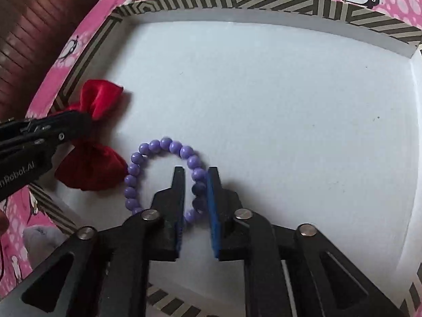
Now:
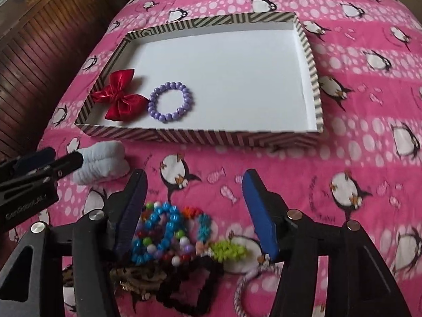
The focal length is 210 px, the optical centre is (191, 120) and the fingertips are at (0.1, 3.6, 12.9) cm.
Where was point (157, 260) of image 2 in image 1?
out of view
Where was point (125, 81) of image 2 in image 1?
[101, 106]
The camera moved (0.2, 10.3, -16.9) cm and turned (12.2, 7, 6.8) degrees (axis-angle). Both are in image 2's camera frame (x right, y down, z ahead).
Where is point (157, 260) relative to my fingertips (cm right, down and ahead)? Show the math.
Match in image 1: out of view, so can't triangulate
Depth ≈ 16.9 cm
Right of the camera ≈ -3.3 cm
Down from the camera ≈ 13.5 cm
From the fingertips = (right, down, depth) - fingertips = (-3.3, 13.5, 16.9) - (0.1, 3.6, 12.9) = (-3.4, 9.9, 4.0) cm
Between the fingers? no
